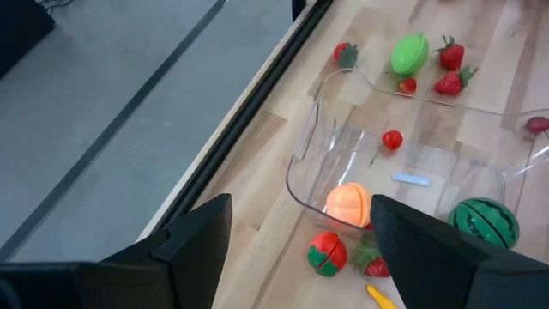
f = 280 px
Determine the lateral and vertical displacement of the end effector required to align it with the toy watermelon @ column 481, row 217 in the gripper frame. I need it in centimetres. right 19.4 centimetres, down 9.5 centimetres
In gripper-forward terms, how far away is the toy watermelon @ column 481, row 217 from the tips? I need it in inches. approximately 5.6 inches
